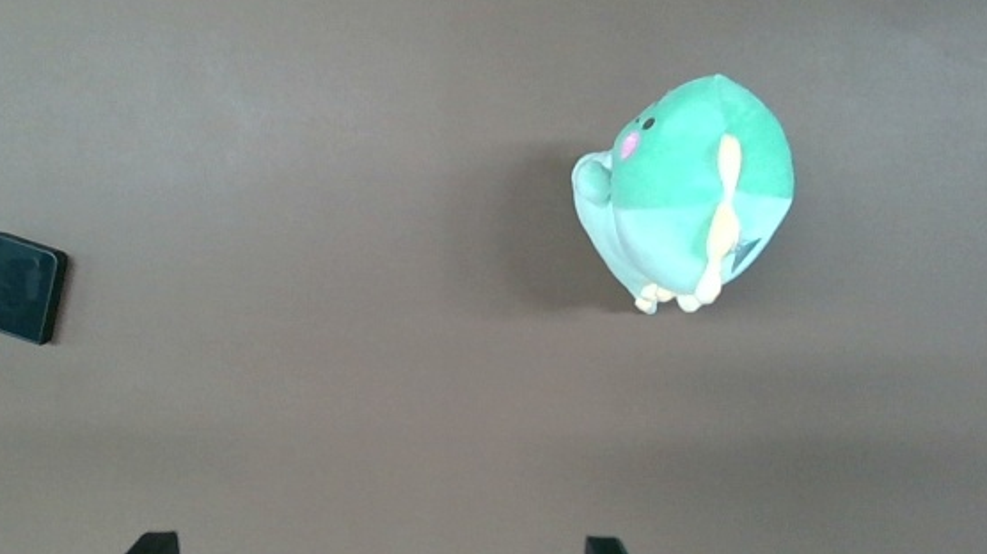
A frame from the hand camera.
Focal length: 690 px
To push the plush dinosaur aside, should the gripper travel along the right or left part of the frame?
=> right
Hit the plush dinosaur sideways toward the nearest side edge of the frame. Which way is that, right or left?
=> right
